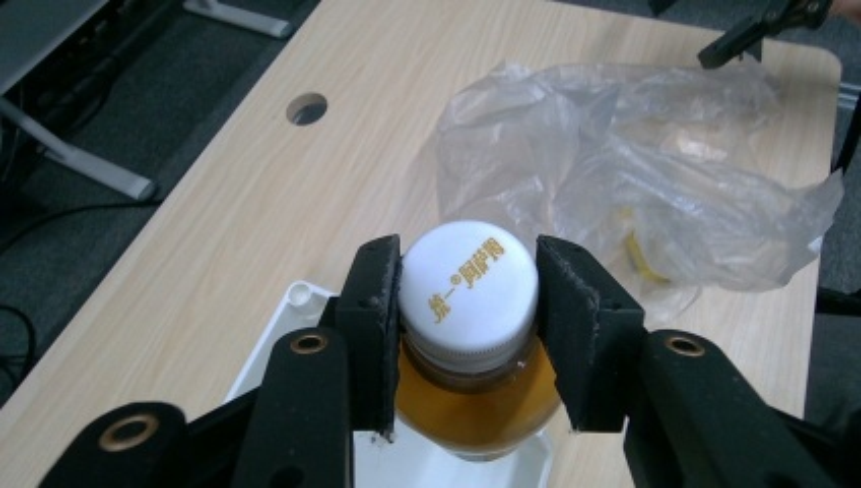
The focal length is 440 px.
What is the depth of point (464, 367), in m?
0.092
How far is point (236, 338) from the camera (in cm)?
39.4
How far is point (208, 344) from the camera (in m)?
0.394
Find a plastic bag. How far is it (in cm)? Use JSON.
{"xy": [593, 155], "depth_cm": 26.1}
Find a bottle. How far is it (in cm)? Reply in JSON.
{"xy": [476, 399], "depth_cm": 10.4}
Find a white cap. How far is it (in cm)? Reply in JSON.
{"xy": [468, 297], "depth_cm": 9.0}
